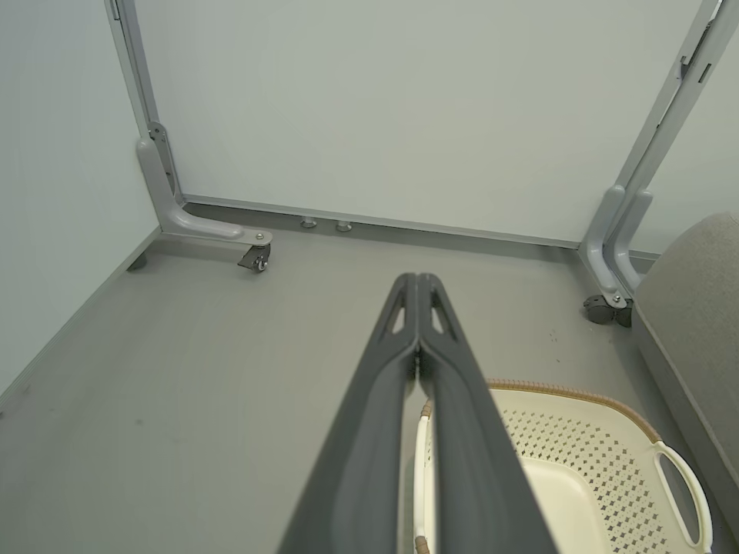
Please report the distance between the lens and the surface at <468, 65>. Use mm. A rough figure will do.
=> The surface at <468, 65> sits about 646 millimeters away.
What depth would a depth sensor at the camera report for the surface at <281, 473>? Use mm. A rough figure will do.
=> Somewhere near 529 millimeters.
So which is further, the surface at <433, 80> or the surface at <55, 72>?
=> The surface at <433, 80>, I'd say.
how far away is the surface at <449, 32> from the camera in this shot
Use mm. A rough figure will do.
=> Roughly 618 millimeters.
